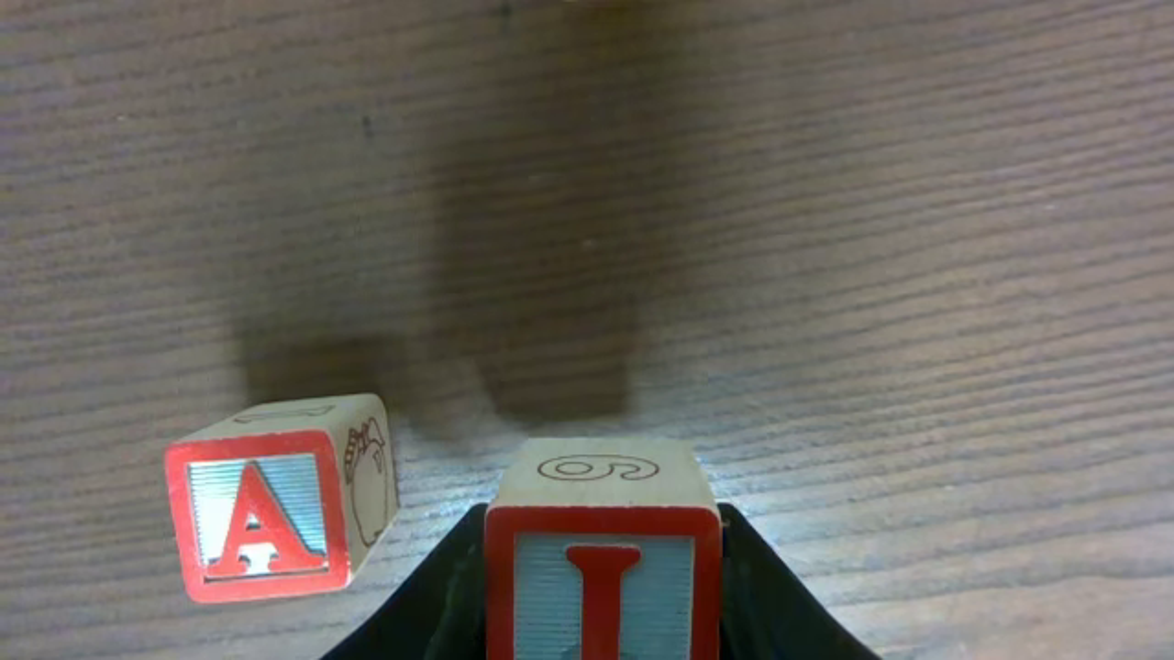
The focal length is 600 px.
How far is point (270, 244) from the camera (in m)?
0.13
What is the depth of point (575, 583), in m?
0.07
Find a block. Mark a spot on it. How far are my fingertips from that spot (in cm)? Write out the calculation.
Where the fingertips would meet: at (585, 542), depth ≈ 9.5 cm
Block: at (600, 519), depth ≈ 7.4 cm
Ahead = object depth - fingertip depth = 7.4 - 9.5 = -2.1 cm
Right of the fingertips ≈ 0.2 cm
Down from the fingertips ≈ -1.0 cm
Distance = √(ahead² + right² + down²) = √((-2.1)² + 0.2² + (-1.0)²) = 2.3 cm
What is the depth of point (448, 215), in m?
0.13
